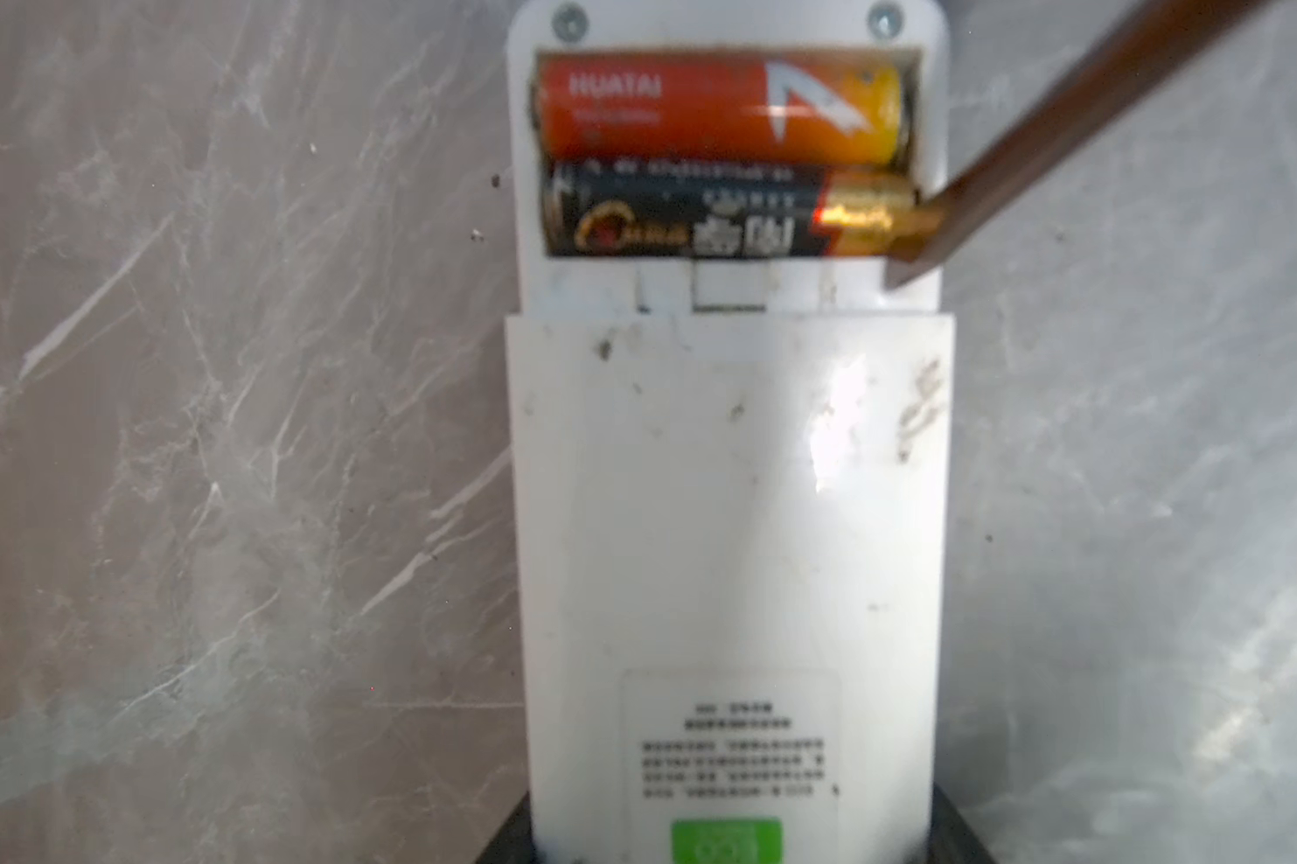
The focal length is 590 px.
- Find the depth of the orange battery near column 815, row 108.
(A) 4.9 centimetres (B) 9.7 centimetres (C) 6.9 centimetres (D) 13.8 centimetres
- (C)
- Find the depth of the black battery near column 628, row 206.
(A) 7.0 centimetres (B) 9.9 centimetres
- (A)
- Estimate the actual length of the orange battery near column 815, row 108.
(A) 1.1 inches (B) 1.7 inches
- (B)
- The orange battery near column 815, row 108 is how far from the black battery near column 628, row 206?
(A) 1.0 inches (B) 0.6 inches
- (A)
